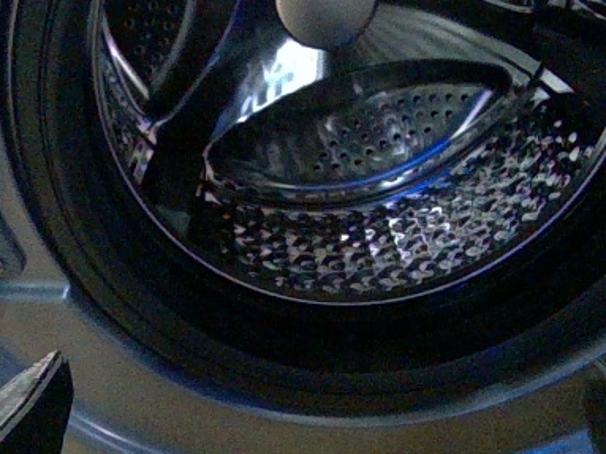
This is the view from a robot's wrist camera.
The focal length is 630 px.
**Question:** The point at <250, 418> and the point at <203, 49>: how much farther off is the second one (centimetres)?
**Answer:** about 25.0 centimetres

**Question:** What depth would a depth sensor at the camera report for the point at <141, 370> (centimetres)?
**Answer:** about 37.5 centimetres

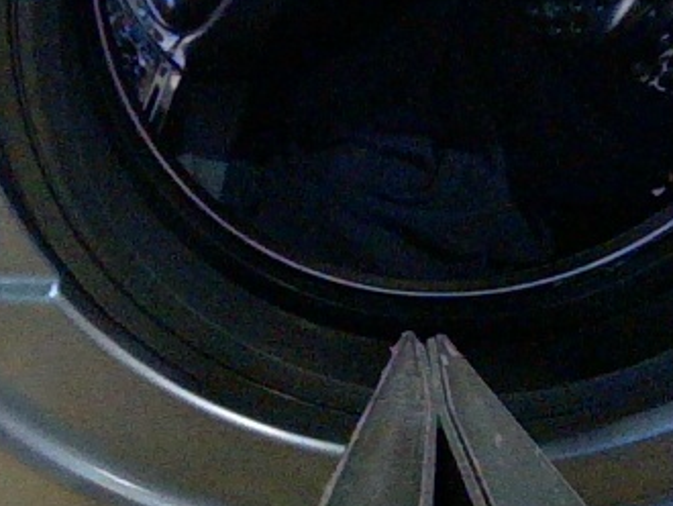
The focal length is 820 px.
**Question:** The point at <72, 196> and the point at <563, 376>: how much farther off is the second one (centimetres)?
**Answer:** about 10.2 centimetres

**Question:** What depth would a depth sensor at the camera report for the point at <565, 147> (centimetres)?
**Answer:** about 51.3 centimetres

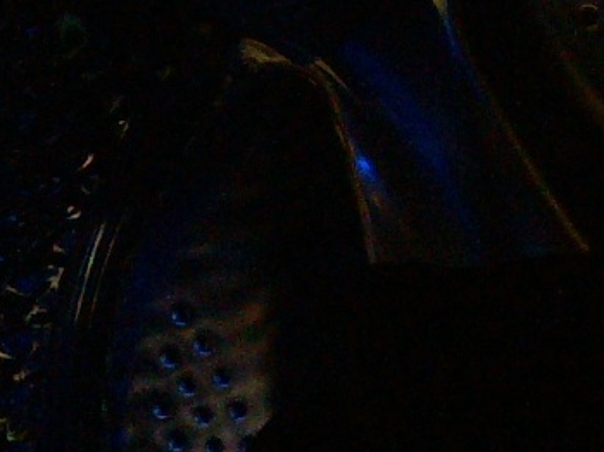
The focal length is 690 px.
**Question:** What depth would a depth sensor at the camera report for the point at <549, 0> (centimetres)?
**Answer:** about 29.5 centimetres

